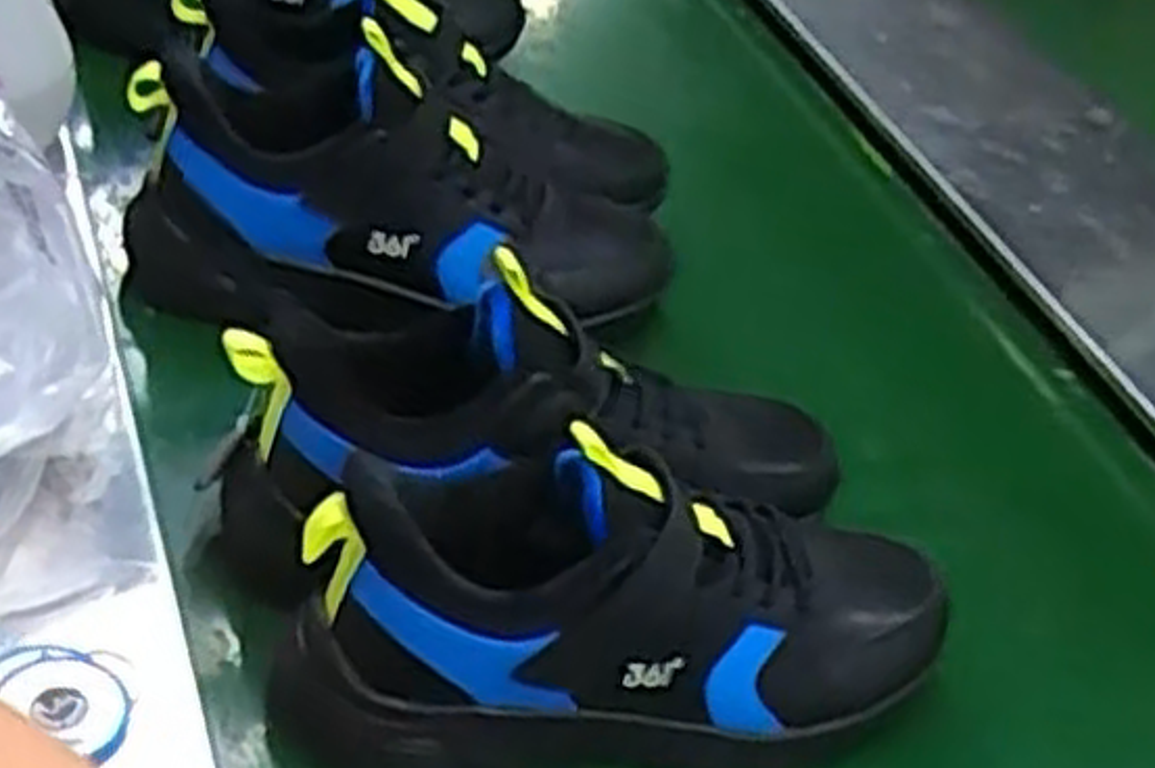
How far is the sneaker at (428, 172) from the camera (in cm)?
75.2
